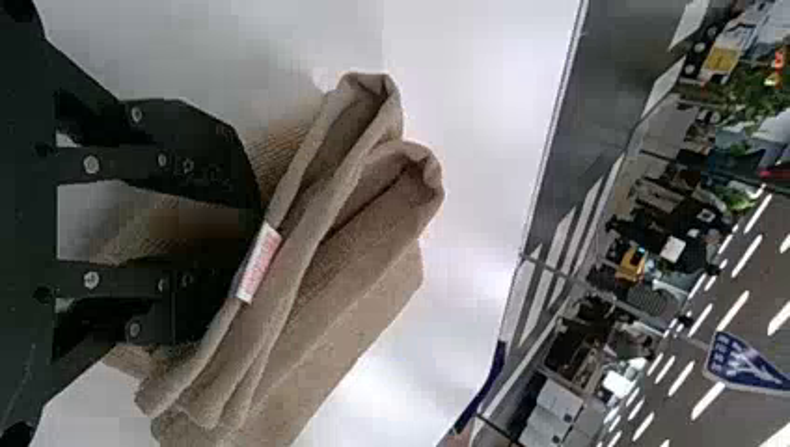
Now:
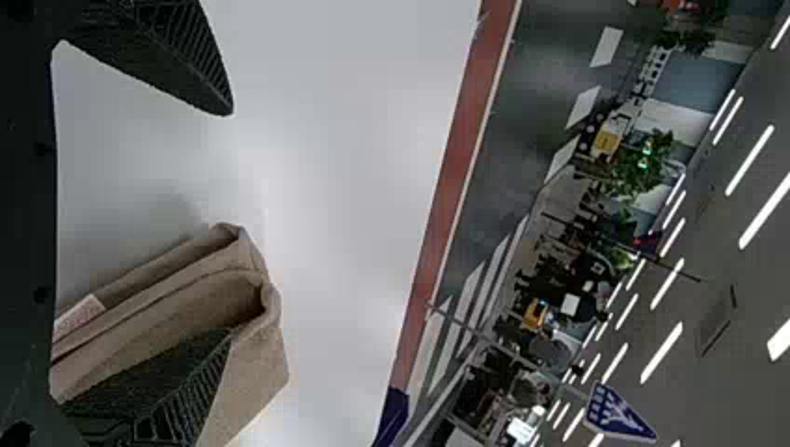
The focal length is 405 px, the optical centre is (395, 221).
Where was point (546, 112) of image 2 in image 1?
[645, 30]
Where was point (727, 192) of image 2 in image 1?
out of view
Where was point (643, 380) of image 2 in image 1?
[771, 333]
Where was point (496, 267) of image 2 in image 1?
[588, 214]
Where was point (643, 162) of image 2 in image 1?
[772, 79]
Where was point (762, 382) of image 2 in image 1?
out of view
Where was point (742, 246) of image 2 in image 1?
out of view
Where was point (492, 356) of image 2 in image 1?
[586, 307]
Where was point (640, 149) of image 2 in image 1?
[767, 64]
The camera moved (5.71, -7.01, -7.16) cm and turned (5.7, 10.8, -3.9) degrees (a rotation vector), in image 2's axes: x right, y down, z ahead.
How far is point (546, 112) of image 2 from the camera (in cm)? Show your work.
In image 1: (645, 30)
Lens distortion: small
Corrected for the turn = (645, 30) rotated by (-5.7, -10.8, 3.9) degrees = (552, 104)
Shift in y = 104 - 112 = -8 px, too small to triangulate
Depth: about 458.7 cm
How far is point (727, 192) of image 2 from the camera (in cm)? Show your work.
In image 1: out of view, so can't triangulate
Depth: about 680.5 cm
